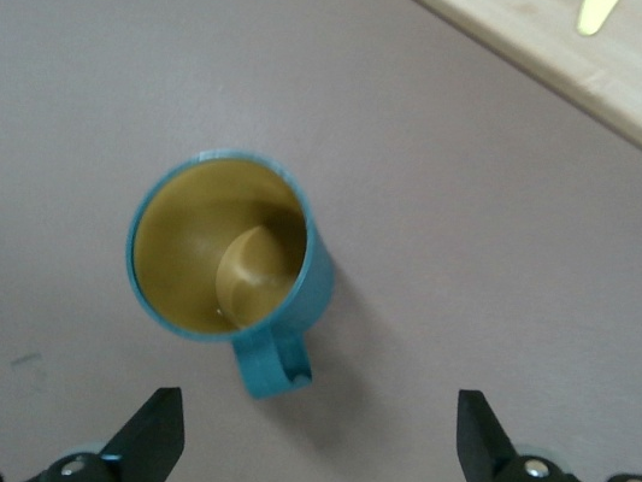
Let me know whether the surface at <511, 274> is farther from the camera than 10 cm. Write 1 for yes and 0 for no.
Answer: 1
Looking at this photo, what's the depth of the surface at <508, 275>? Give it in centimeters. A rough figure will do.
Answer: 27
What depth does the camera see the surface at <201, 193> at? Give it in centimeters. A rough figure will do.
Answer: 24
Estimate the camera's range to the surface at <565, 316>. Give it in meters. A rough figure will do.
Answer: 0.26
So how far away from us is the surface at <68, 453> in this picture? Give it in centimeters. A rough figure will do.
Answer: 28
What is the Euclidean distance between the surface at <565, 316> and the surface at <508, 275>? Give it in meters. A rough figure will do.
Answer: 0.04
